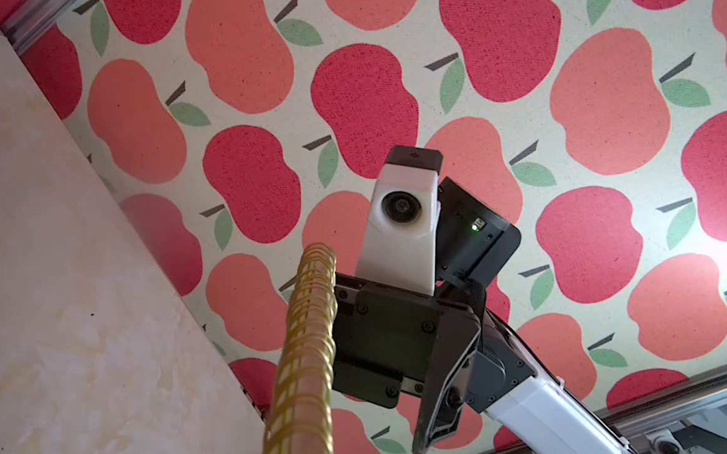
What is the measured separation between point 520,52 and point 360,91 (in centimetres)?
21.9

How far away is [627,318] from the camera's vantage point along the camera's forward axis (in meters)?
0.771

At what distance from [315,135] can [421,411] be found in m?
0.476

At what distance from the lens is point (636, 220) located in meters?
0.719

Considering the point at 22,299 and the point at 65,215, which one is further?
the point at 65,215

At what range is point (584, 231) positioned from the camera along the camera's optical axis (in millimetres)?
719

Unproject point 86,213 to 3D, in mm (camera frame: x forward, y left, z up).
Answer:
(500, 371, 18)

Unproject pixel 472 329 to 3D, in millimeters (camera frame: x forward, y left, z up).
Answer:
(245, -57, -54)

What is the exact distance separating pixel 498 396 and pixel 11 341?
41.9cm

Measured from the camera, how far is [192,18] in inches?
23.20

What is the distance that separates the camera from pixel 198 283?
0.698 meters

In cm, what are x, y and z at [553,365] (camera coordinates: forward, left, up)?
(79.2, -31.7, -22.8)

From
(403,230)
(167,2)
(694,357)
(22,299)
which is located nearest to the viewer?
(403,230)

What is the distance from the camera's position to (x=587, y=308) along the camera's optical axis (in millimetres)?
759

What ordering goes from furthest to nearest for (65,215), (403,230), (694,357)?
1. (694,357)
2. (65,215)
3. (403,230)

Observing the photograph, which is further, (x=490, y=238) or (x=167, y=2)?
(x=167, y=2)

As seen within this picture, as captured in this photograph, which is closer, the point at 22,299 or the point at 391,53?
the point at 22,299

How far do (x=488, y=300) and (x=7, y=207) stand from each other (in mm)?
696

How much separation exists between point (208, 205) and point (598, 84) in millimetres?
589

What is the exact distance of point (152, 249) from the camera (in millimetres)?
675

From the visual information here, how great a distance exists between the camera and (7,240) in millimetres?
364

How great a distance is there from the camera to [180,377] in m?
0.530

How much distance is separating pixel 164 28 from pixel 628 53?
645mm
